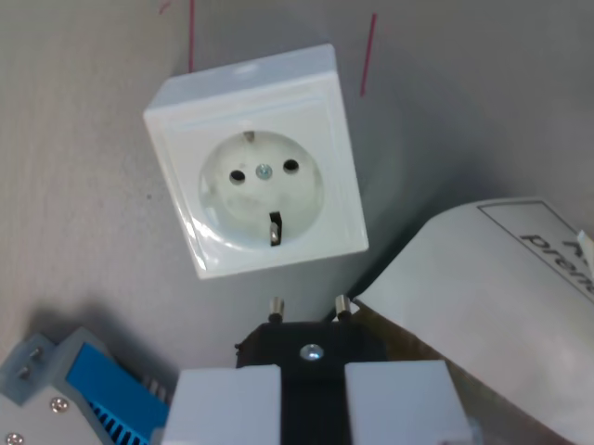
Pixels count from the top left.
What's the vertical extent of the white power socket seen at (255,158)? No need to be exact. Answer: 5 cm
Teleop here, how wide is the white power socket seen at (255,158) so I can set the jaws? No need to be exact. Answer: 6 cm
